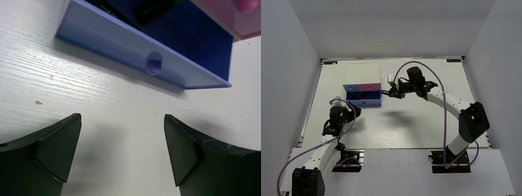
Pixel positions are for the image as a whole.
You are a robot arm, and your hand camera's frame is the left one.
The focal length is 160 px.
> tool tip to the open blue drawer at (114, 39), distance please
Around 75 mm to the open blue drawer at (114, 39).
